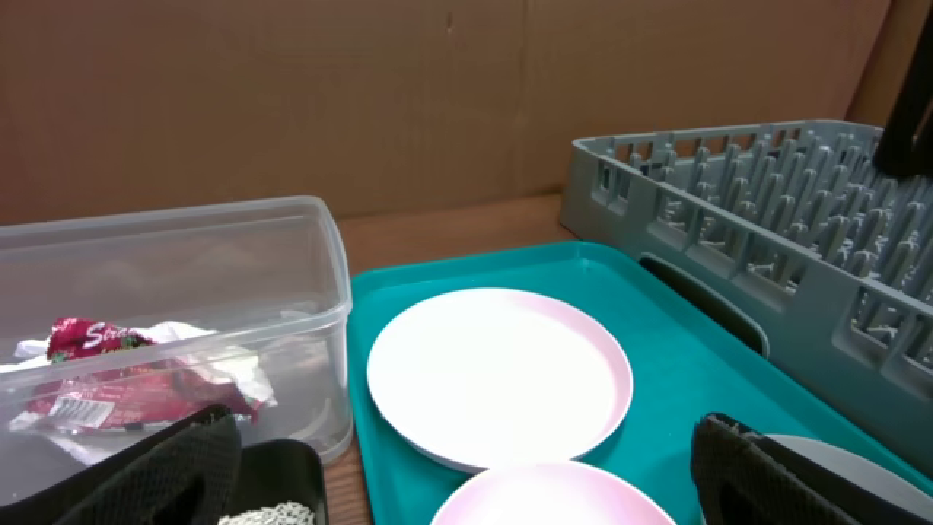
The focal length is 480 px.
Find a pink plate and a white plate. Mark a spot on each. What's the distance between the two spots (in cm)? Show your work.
Pink plate: at (561, 493), depth: about 23.3 cm
White plate: at (500, 371), depth: about 35.8 cm
Gap across the image: about 3.9 cm
Depth gap = 35.8 - 23.3 = 12.5 cm
Distance = sqrt(gap across the image^2 + depth gap^2) = sqrt(3.9^2 + 12.5^2) = 13.1 cm
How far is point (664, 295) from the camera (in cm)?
44.4
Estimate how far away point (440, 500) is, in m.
0.269
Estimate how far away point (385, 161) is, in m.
0.593
